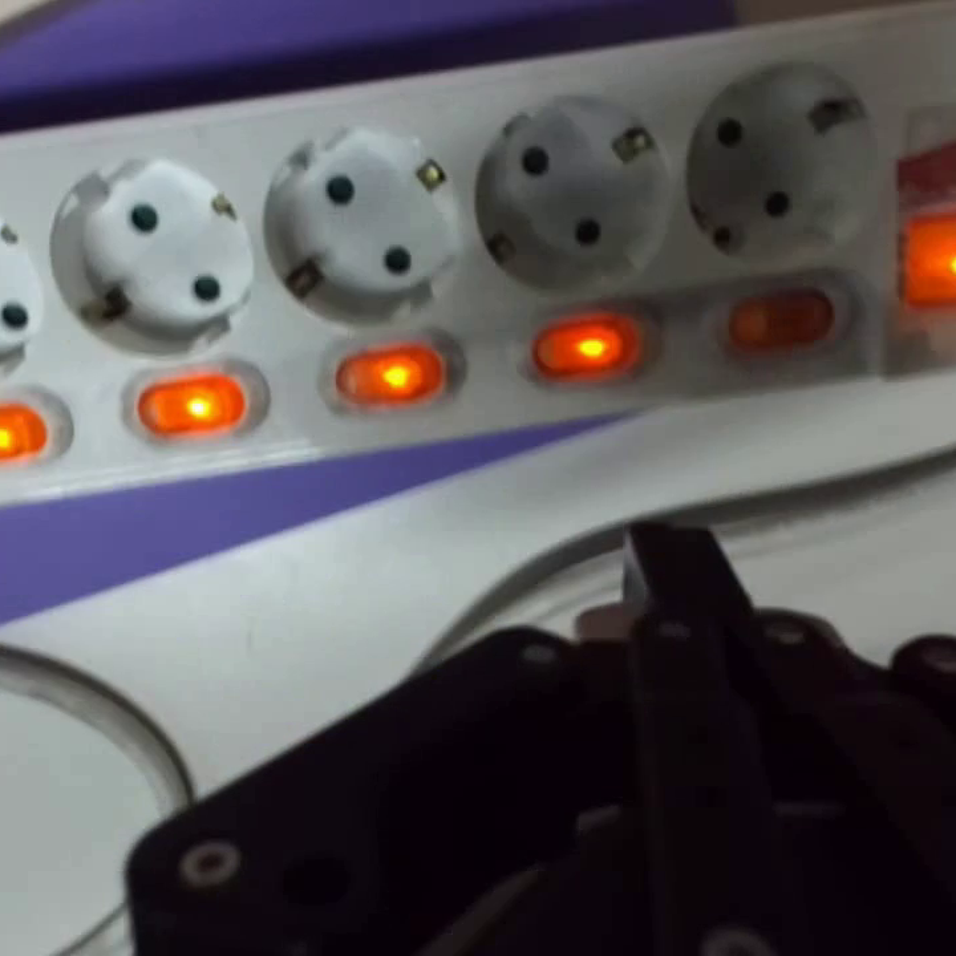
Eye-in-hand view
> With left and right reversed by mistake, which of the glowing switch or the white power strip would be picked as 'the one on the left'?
The glowing switch
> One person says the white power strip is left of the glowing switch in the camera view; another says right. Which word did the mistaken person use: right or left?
Right
